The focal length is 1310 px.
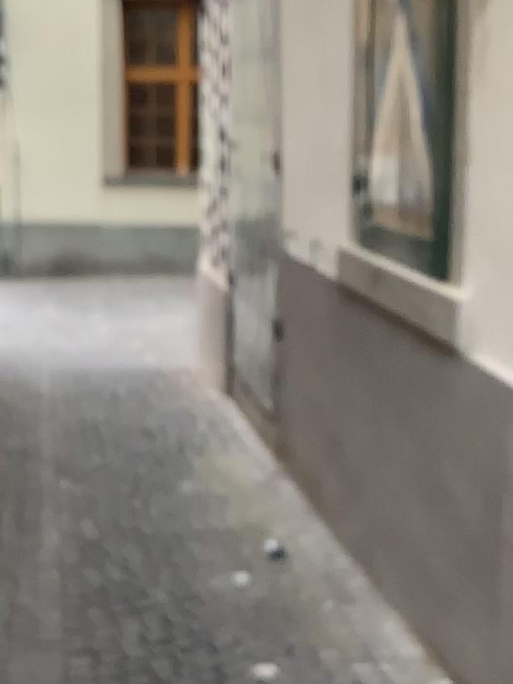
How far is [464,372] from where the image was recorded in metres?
3.47

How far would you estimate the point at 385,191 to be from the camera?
164 inches

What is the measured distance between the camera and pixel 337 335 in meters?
4.69

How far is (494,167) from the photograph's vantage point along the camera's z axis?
10.6ft

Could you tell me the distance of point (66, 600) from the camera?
4124mm

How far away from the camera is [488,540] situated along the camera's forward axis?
3255 millimetres
